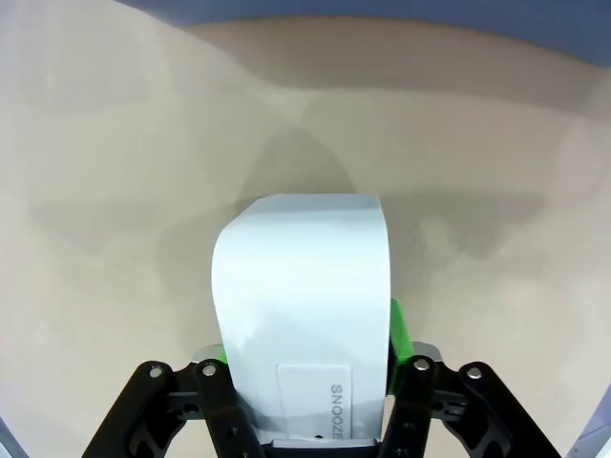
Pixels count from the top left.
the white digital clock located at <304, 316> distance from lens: 8.8cm.
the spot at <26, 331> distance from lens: 17.1cm.
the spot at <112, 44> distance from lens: 12.3cm.
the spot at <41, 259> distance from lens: 15.5cm.
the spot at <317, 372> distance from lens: 9.2cm.
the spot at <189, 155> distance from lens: 13.9cm.
